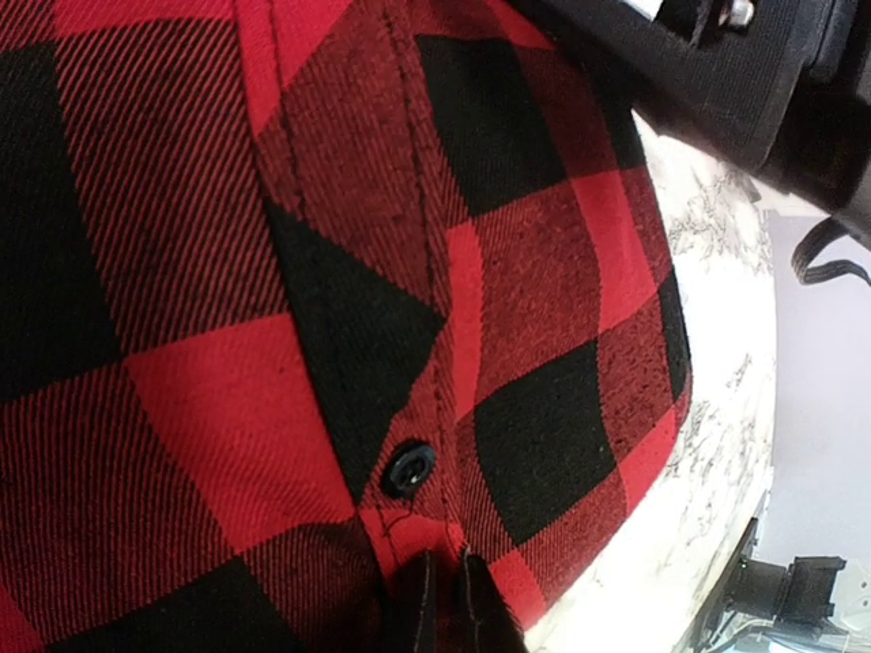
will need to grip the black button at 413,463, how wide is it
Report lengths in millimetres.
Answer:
It measures about 12 millimetres.
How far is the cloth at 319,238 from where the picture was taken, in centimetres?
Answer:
About 6.6 centimetres from the camera.
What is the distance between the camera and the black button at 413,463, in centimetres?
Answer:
Depth: 8.1 centimetres.
